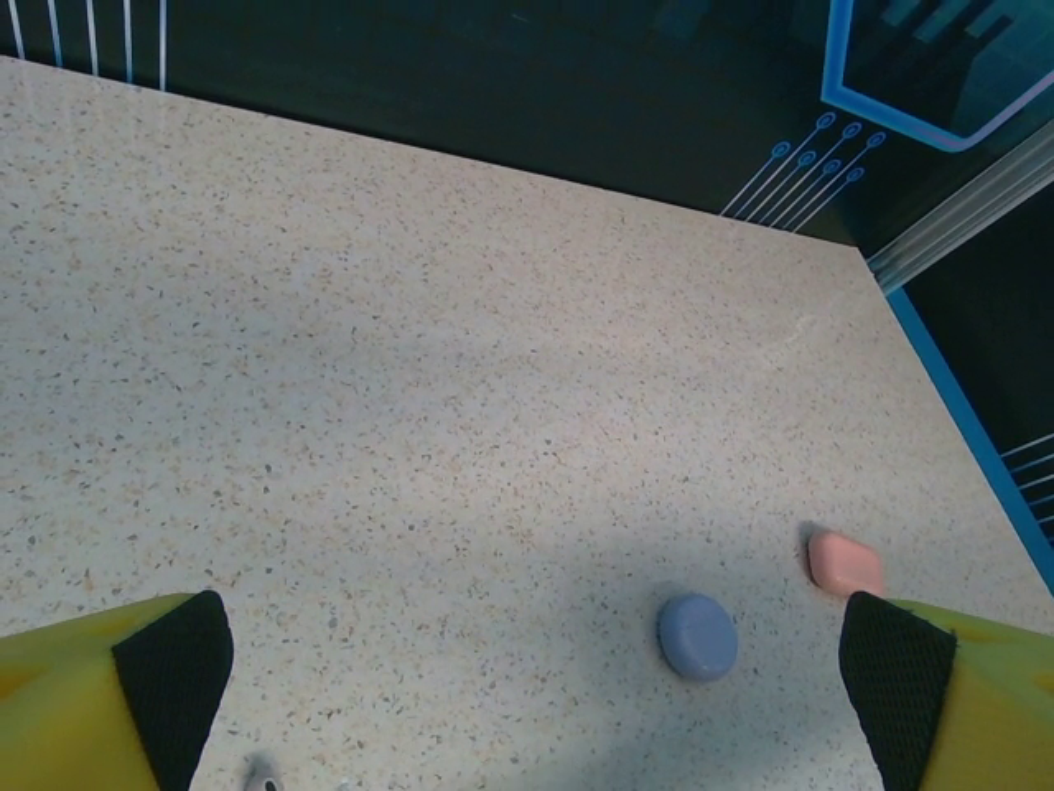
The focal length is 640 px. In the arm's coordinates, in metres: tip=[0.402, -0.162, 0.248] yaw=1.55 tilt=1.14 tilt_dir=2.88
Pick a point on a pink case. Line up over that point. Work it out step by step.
Pink case: pixel (844, 564)
Where the gripper would land: (279, 760)
Gap right in the image ≈ 0.351 m
Gap up in the image ≈ 0.135 m
Image right, in the arm's axes = (cos(yaw), sin(yaw)) = (cos(1.55), sin(1.55)) = (0.021, 1.000)
Image up, in the arm's axes = (-sin(yaw), cos(yaw)) = (-1.000, 0.021)
Move = gap right · image right + gap up · image up = 0.351 · (0.021, 1.000) + 0.135 · (-1.000, 0.021) = (-0.128, 0.354) m
Target = tip + move = (0.402, -0.162) + (-0.128, 0.354) = (0.274, 0.192) m
Distance to move = √((-0.128)² + 0.354²) = 0.376 m
Already lined up (within 0.02 m)? 0.376 ≥ 0.02, so no
